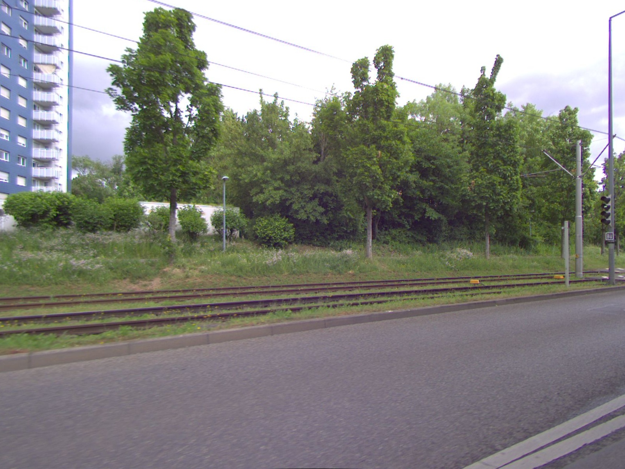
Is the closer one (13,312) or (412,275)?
(13,312)

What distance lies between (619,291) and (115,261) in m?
17.1

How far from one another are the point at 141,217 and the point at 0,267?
7.19 m

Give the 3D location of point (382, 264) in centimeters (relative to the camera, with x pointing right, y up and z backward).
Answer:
(360, -146, -1967)

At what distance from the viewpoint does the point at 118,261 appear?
14.3 meters

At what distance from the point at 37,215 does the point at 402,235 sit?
21747 mm

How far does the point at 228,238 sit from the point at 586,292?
656 inches

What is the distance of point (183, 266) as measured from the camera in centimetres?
1468

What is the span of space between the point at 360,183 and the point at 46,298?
14.7 meters

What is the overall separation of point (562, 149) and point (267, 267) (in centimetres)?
2648

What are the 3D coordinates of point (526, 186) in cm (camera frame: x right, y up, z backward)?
(1963, 424, -3506)

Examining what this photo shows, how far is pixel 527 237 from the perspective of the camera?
115 ft

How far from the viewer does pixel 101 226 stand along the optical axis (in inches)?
720

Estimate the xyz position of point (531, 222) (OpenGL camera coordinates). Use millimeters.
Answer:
(21533, 1070, -37455)

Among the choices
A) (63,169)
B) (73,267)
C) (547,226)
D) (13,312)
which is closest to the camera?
(13,312)

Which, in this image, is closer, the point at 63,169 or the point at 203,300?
the point at 203,300

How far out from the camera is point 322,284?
13704 millimetres

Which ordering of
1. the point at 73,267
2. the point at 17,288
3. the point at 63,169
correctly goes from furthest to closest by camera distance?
the point at 63,169 → the point at 73,267 → the point at 17,288

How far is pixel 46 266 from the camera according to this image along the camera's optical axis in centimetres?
1253

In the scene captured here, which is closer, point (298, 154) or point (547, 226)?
point (298, 154)

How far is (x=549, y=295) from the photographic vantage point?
414 inches

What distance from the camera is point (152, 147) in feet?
44.9

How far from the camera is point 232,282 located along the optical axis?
1427 centimetres
